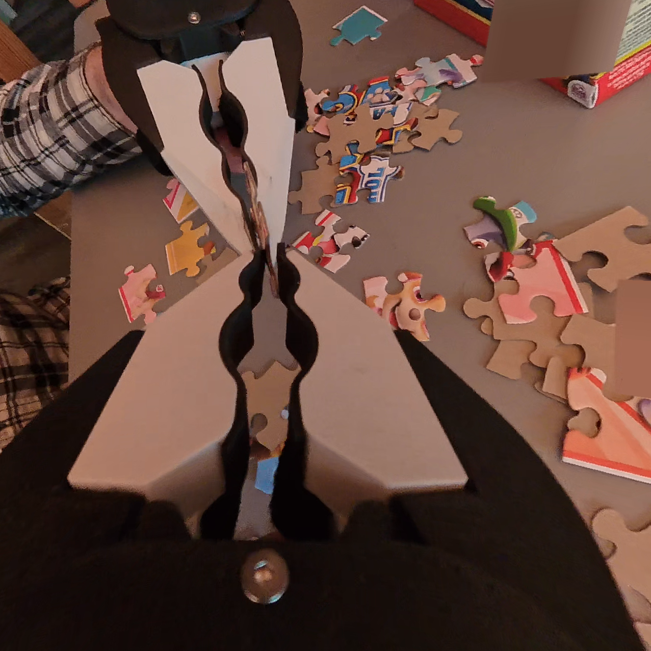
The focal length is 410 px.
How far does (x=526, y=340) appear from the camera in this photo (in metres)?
0.207

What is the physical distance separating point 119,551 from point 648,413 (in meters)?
0.198

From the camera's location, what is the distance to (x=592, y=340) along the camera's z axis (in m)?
0.199

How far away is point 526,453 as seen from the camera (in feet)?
0.250

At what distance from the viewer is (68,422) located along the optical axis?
68mm

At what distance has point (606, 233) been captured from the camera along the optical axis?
0.215 metres

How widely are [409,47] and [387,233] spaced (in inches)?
6.63

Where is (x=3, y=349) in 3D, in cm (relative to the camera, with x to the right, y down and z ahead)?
(-26.9, 1.9, 30.9)

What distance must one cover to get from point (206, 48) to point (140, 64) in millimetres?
34

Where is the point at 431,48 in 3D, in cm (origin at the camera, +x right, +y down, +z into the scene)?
(7.6, -20.8, 30.2)

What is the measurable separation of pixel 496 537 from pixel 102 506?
0.056m

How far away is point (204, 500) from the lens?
0.074m

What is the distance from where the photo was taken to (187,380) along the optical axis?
7.9 cm

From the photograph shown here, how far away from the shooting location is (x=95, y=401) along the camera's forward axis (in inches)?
2.85

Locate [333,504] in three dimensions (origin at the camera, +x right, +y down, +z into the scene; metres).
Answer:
(0.000, 0.032, 0.078)

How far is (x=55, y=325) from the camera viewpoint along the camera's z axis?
0.390 meters
